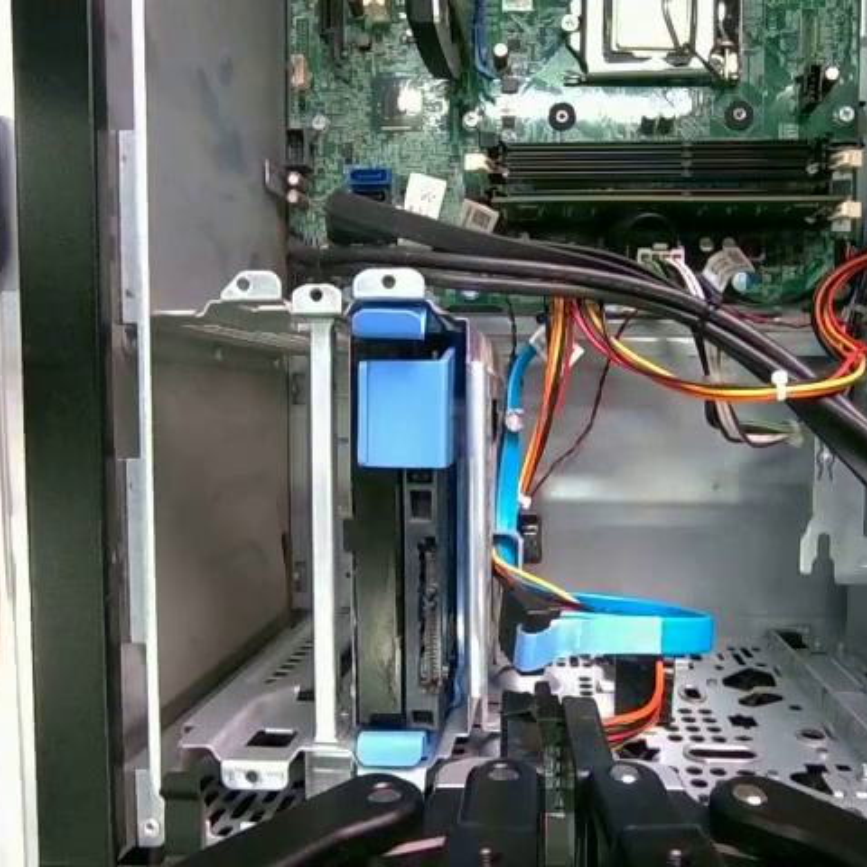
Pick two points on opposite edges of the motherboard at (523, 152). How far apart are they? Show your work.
Actual span: about 23.4 cm
Edge pixels: (288, 152), (858, 152)
Span in the image = 858 - 288 = 570 px
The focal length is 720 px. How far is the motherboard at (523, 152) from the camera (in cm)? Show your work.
Distance from the camera = focal length * actual span / span in the image = 720 * 23.4 / 570 = 29.6 cm
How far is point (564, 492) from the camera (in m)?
0.328
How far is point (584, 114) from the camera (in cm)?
30.3
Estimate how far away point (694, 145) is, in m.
0.295
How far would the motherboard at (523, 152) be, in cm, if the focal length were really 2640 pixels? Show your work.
Distance from the camera = focal length * actual span / span in the image = 2640 * 23.4 / 570 = 108.4 cm
